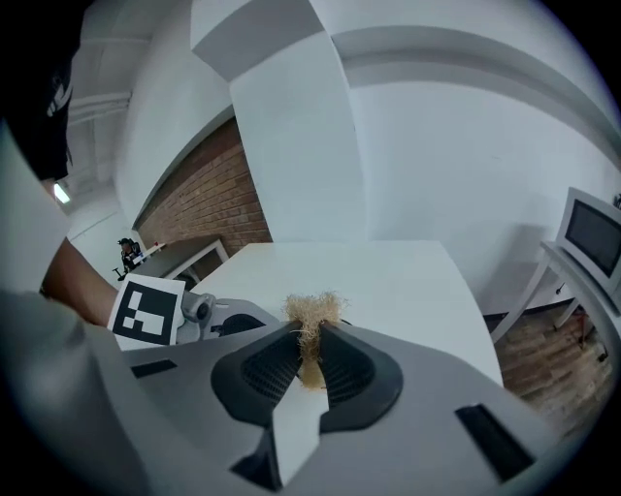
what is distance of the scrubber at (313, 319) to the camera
It's about 10.5 centimeters away.
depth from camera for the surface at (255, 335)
I'd estimate 7.6 centimeters.
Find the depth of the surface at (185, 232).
Estimated at 131.7 centimeters.
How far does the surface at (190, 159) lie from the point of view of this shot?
It's roughly 80.4 centimeters from the lens.
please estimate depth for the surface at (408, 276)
Somewhere near 31.1 centimeters.
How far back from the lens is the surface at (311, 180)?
Close to 45.8 centimeters.
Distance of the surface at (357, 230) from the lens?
Somewhere near 49.5 centimeters.
